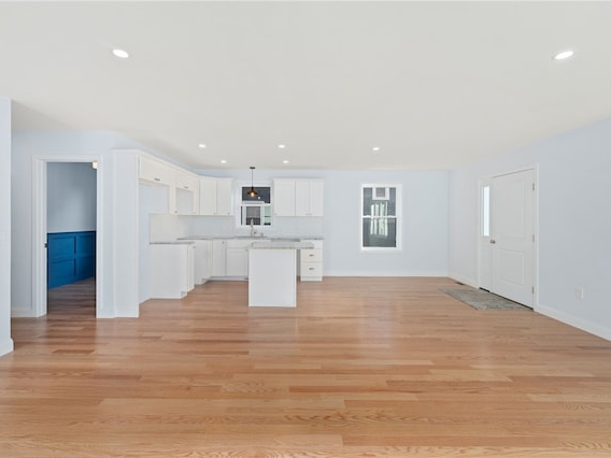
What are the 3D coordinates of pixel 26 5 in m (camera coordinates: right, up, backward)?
(-1.51, 1.20, -1.62)

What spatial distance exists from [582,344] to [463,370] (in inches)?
64.6

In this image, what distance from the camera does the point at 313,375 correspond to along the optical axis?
250 cm

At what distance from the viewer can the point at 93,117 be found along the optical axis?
3.41 m

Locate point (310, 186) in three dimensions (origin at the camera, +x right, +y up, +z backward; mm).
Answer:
(93, 921, -6837)

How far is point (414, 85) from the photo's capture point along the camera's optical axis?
265 cm

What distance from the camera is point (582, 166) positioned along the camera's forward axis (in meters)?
3.84

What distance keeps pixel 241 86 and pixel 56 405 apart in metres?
2.69

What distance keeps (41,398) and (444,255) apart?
717 centimetres

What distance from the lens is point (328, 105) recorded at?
10.1 ft

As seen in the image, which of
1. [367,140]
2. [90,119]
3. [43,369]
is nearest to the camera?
[43,369]

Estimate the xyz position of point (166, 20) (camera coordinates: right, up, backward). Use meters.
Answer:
(-0.80, 1.19, -1.76)

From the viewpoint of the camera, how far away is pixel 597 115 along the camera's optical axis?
3.46 metres

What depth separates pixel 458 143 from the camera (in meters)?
4.68

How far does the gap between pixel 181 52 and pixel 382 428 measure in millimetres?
2721

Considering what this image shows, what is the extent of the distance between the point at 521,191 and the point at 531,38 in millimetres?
3492

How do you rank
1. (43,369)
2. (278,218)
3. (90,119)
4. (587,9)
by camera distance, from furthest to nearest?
1. (278,218)
2. (90,119)
3. (43,369)
4. (587,9)

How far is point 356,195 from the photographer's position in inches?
283

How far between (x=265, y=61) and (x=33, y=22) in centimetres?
137

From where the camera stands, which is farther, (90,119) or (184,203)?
(184,203)

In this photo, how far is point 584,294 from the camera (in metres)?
3.81

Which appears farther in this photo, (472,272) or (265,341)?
(472,272)

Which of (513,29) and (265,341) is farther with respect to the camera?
(265,341)
